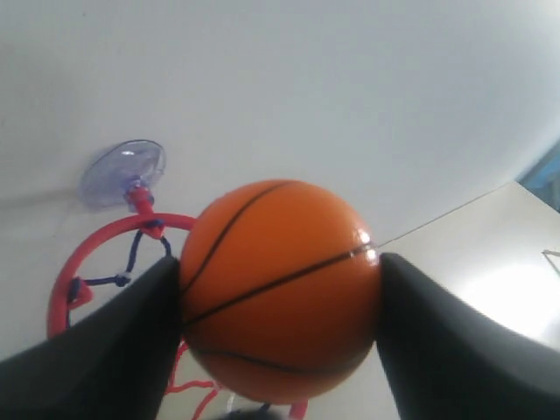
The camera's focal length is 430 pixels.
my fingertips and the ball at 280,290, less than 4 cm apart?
yes
